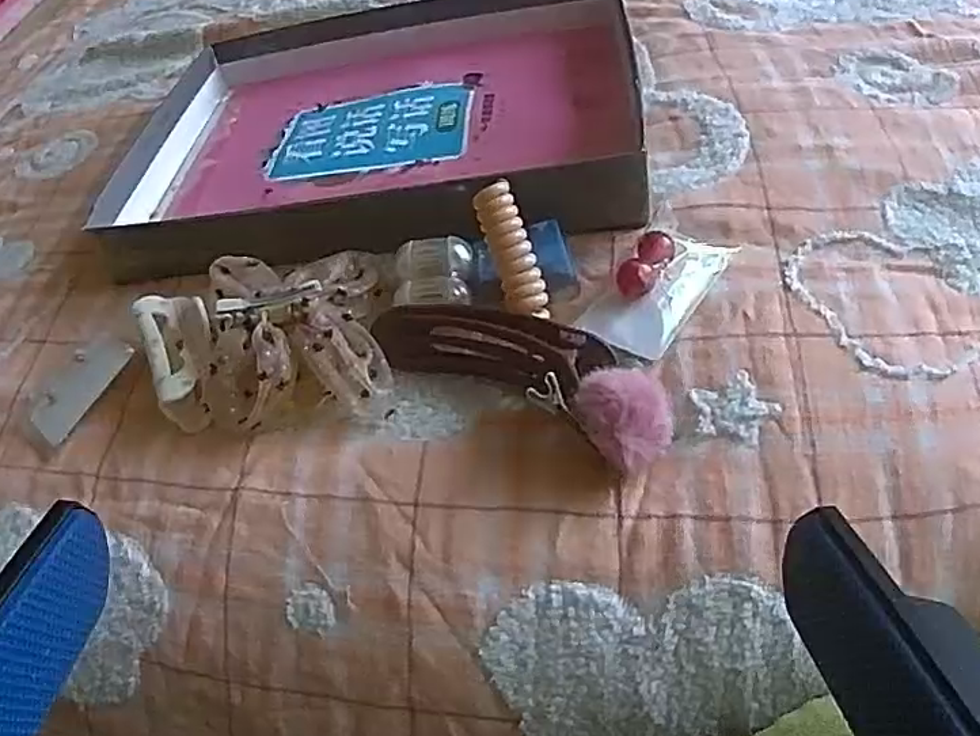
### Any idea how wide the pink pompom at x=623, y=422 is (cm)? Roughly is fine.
Looks like 3 cm.

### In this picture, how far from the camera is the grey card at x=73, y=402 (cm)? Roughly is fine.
Looks like 38 cm.

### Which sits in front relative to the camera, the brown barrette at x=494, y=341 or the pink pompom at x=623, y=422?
Closer: the pink pompom

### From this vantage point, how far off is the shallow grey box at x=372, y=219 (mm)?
Somewhere near 403 mm.

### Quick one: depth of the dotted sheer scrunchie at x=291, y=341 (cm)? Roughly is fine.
About 35 cm from the camera.

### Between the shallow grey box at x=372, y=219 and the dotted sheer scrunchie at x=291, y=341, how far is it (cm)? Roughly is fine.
approx 8 cm

